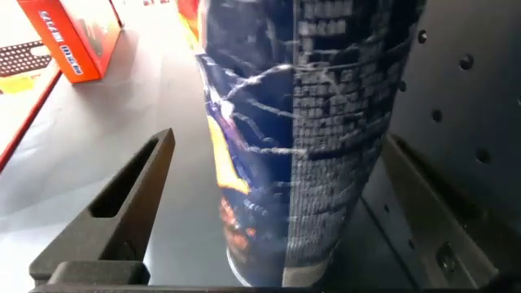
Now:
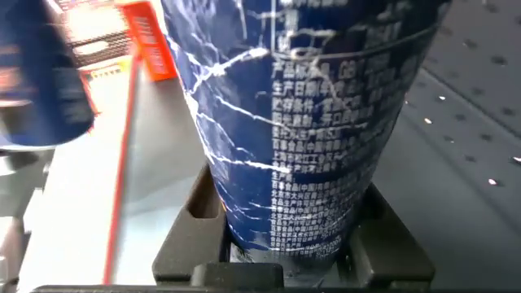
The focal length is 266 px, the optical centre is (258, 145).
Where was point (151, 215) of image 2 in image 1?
[13, 230]
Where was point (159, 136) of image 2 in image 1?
[62, 141]
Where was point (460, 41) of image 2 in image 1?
hidden
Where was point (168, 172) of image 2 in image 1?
[55, 181]
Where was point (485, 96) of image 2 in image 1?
hidden
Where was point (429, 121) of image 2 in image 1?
hidden
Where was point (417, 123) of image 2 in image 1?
hidden
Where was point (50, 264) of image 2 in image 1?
out of view
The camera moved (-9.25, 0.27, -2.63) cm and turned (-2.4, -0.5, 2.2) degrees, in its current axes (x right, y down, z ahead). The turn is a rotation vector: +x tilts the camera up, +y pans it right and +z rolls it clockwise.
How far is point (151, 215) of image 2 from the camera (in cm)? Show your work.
Match in image 1: (13, 230)
Lens distortion: small
Corrected for the turn = (13, 230) rotated by (2.4, 0.5, -2.2) degrees = (24, 226)
Parallax in x = 24 - 151 = -127 px
Pixels from centre = 24 - 258 = -234 px
Depth = (focal length * move right - pixels from centre * move ahead) / parallax = (266 * (-9.25) - (-234) * (-2.63)) / (-127) = (-2460.5 - 615.42) / (-127) = -3075.92 / (-127) = 24.2 cm
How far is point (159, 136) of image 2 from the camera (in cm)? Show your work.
Match in image 1: (62, 141)
Lens distortion: small
Corrected for the turn = (62, 141) rotated by (2.4, 0.5, -2.2) degrees = (65, 137)
Parallax in x = 65 - 159 = -94 px
Pixels from centre = 65 - 258 = -193 px
Depth = (focal length * move right - pixels from centre * move ahead) / parallax = (266 * (-9.25) - (-193) * (-2.63)) / (-94) = (-2460.5 - 507.59) / (-94) = -2968.09 / (-94) = 31.6 cm
